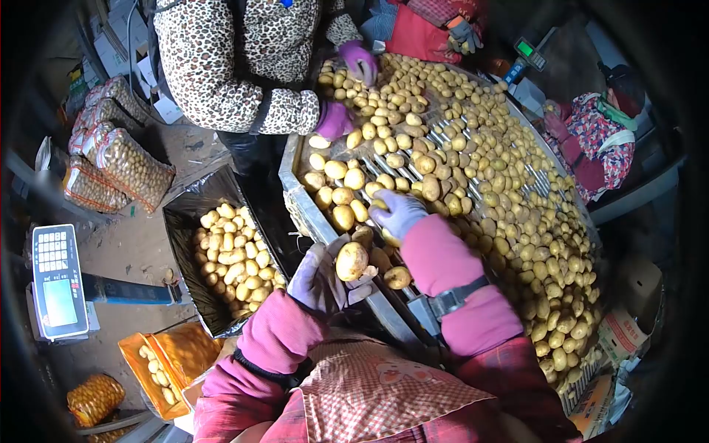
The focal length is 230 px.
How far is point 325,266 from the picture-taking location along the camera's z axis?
0.34 metres

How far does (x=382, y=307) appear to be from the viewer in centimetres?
37.1

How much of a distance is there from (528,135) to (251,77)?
3.174 feet

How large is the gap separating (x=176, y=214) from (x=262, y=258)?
0.32m

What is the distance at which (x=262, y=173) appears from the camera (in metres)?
0.88

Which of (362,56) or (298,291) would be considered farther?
(362,56)

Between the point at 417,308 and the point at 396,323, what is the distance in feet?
0.23

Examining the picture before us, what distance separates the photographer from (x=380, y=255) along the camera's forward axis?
41.8 centimetres

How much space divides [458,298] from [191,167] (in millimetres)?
1556

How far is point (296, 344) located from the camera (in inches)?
10.41

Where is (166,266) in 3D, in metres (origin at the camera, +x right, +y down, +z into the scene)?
(-1.018, 0.272, 0.955)

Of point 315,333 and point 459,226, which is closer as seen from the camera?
point 315,333

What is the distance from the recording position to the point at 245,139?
59.9cm

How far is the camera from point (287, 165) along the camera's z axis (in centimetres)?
43.8

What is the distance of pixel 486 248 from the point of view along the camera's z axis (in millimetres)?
470

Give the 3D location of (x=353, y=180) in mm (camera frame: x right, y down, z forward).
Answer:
(12, -77, 472)

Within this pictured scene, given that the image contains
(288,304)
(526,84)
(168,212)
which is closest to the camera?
(288,304)

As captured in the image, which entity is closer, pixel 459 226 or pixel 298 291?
pixel 298 291

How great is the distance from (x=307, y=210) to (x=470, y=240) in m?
0.37

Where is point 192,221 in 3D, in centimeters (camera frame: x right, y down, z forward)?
(-51.2, 1.1, 62.4)

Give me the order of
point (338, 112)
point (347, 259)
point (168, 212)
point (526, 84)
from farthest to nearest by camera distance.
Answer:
point (526, 84), point (168, 212), point (338, 112), point (347, 259)

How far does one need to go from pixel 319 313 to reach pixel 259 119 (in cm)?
33.3

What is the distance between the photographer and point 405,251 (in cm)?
34.4
